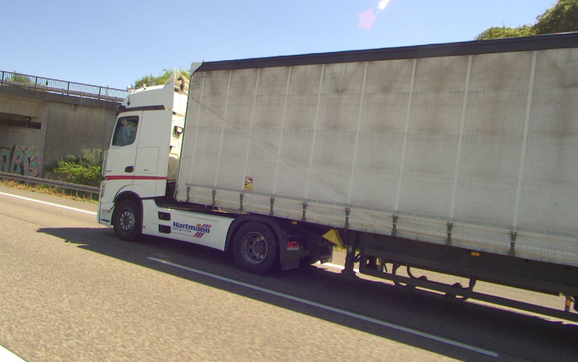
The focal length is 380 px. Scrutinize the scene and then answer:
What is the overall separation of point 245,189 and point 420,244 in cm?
329

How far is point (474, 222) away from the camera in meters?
5.56

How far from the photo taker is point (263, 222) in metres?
8.11

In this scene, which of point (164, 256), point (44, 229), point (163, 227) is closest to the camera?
point (164, 256)

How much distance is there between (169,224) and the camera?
8.26m

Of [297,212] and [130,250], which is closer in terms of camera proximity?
[297,212]

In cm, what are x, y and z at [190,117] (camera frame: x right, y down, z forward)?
(-216, -134, 835)

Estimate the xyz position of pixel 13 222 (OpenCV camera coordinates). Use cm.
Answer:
(-717, 103, 956)

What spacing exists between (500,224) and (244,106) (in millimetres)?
4861

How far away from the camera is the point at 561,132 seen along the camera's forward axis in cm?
524

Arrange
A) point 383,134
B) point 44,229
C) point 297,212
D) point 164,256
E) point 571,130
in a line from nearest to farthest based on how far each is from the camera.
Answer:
1. point 571,130
2. point 383,134
3. point 297,212
4. point 164,256
5. point 44,229

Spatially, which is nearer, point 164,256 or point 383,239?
point 383,239

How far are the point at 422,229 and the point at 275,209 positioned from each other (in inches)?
101

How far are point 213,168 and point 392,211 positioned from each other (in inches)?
145

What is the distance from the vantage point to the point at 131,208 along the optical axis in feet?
29.5

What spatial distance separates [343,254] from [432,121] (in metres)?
2.89

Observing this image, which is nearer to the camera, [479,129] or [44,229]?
[479,129]

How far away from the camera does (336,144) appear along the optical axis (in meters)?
6.67

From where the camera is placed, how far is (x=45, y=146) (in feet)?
91.6

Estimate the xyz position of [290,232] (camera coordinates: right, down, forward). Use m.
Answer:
(0.02, 0.90, 6.92)

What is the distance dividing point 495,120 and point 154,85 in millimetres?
7210

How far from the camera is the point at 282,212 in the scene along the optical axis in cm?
700

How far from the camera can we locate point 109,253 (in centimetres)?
733
